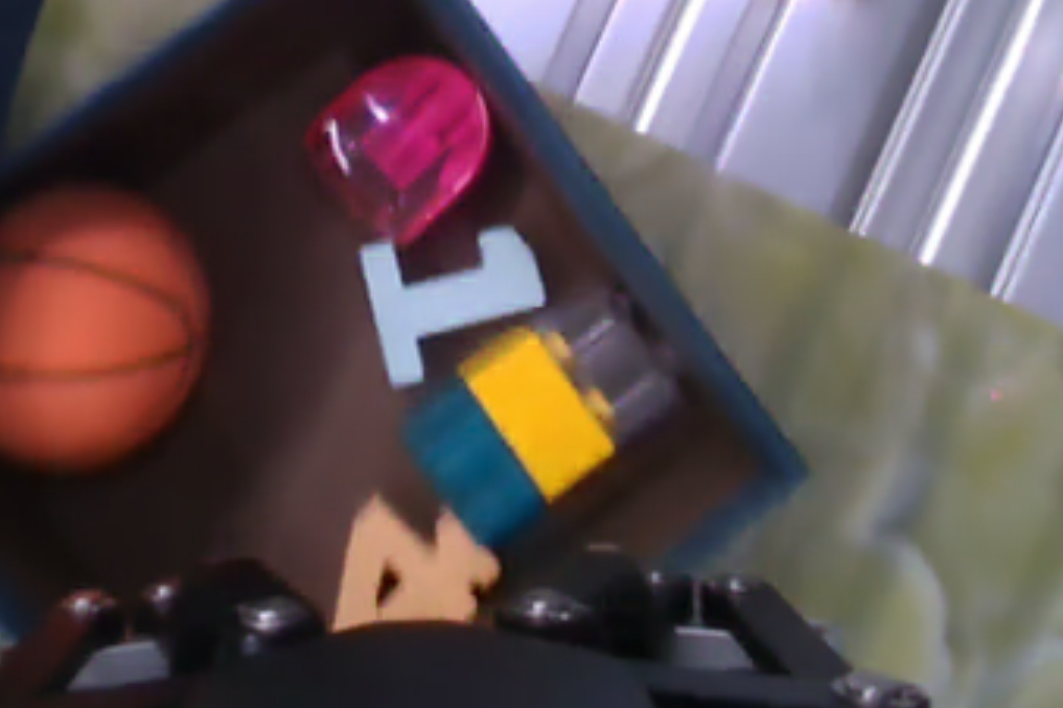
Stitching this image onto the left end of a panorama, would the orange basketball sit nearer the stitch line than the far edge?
no
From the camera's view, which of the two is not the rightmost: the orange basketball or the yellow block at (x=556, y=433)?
the orange basketball
